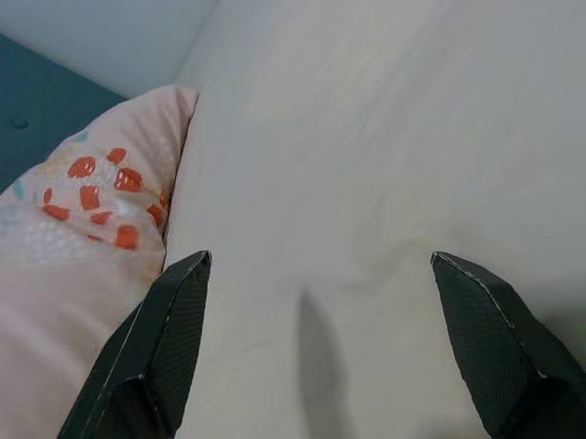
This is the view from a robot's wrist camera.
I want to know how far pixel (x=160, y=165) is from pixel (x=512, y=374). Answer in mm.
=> 463
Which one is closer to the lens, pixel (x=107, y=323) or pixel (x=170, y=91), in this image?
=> pixel (x=107, y=323)
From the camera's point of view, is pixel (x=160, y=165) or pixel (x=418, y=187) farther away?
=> pixel (x=160, y=165)
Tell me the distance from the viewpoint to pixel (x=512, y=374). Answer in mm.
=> 73
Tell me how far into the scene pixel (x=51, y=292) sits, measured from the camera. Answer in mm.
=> 324
